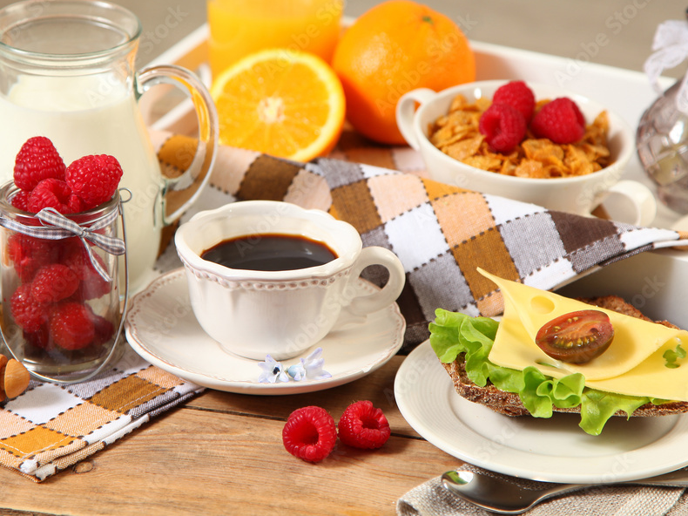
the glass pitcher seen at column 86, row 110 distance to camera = 74.3 centimeters.
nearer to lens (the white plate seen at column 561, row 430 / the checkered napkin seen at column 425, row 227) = The white plate.
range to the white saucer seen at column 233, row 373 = 70.1 centimeters.
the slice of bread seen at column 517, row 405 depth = 66.9 centimeters.
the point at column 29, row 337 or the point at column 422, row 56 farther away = The point at column 422, row 56.
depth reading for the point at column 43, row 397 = 69.4 centimeters.
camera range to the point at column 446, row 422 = 67.1 centimeters.
